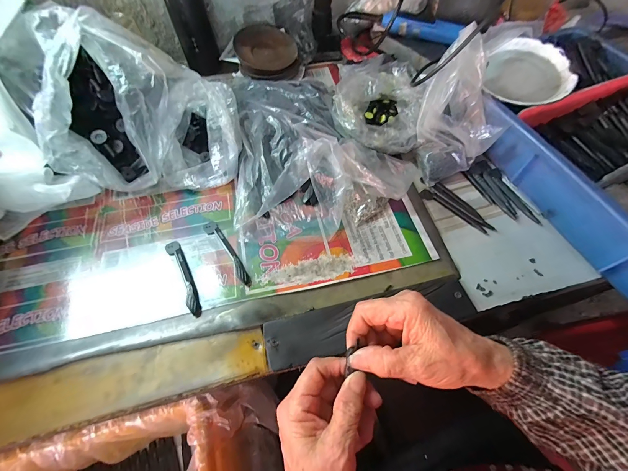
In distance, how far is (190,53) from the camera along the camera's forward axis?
53.8 cm

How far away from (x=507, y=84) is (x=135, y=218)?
57.7 centimetres

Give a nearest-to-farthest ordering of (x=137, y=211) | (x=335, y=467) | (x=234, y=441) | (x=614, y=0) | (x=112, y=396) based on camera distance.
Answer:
(x=335, y=467) → (x=112, y=396) → (x=137, y=211) → (x=234, y=441) → (x=614, y=0)

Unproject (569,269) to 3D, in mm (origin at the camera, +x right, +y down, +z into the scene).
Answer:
(313, 42, 343)

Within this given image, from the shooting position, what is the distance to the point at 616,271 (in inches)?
12.23

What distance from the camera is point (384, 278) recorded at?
0.334m

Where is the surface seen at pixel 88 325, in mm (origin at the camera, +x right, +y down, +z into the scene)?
(-245, 97, 305)

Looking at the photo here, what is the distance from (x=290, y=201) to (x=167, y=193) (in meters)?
0.178

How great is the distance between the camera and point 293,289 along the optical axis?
1.069ft

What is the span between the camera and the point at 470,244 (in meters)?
0.357

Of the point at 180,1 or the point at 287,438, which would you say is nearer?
the point at 287,438

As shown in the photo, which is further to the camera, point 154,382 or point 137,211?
point 137,211

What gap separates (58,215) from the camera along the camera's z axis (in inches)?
15.19

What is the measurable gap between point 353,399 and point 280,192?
0.256 m

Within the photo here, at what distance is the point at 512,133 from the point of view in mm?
375

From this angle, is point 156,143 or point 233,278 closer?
point 233,278

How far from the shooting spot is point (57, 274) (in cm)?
33.6

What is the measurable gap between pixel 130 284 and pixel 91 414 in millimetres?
129

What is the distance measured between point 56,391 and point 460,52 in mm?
592

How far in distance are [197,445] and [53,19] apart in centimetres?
54.6

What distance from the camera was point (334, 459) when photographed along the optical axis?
198 millimetres

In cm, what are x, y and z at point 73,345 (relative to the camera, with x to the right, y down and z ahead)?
(-25.1, 11.5, 29.4)

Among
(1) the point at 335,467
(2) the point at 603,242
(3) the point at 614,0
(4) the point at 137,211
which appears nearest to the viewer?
(1) the point at 335,467
